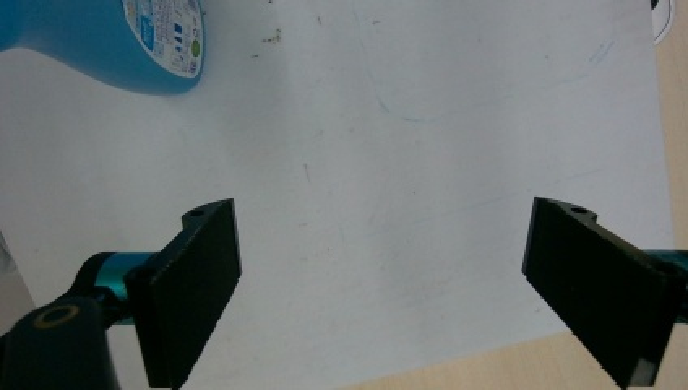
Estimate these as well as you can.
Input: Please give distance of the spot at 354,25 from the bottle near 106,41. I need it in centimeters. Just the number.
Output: 15.5
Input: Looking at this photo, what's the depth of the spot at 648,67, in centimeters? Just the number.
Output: 25.5
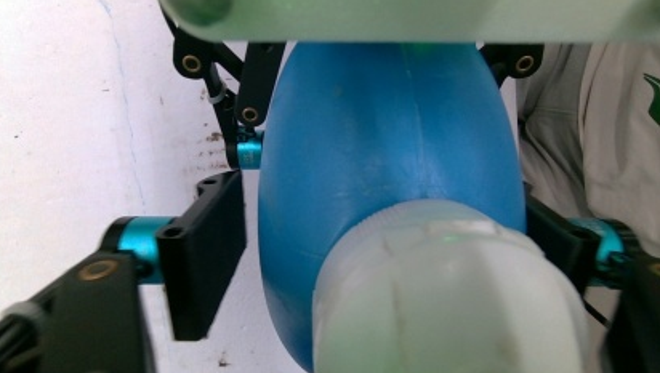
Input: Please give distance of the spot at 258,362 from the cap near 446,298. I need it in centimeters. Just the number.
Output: 27.4
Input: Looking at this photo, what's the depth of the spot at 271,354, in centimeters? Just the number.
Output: 28.1
